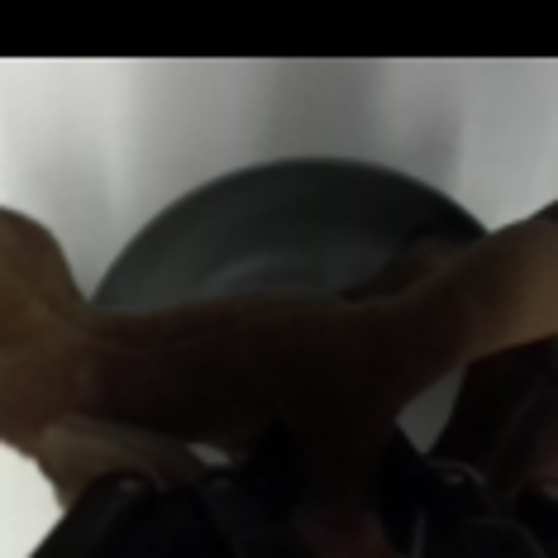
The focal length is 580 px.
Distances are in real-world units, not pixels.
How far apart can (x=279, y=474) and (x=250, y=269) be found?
0.420ft

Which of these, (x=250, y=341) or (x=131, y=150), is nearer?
(x=250, y=341)

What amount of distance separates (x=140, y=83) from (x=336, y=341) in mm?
177

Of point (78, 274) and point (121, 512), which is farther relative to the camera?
point (78, 274)

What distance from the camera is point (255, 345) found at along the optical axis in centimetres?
13.0

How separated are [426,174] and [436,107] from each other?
0.03 m

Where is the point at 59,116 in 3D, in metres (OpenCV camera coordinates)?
(-0.095, -0.070, 0.255)

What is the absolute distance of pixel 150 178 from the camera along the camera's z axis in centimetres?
25.9

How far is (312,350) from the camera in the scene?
0.13 meters

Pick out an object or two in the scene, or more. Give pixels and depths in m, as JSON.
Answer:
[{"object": "round dark bowl", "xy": [288, 226], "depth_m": 0.235}, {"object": "deer", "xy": [231, 355], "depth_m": 0.130}]

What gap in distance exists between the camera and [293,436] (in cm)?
13.1

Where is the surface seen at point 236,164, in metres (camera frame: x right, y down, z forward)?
(-0.020, -0.050, 0.263)

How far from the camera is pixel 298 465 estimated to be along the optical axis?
0.423 ft

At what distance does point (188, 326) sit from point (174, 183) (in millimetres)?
140

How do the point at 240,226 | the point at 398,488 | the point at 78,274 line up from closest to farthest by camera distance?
the point at 398,488
the point at 240,226
the point at 78,274

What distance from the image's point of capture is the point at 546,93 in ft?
0.91

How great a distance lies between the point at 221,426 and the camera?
13.0cm

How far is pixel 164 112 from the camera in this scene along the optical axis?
260 mm
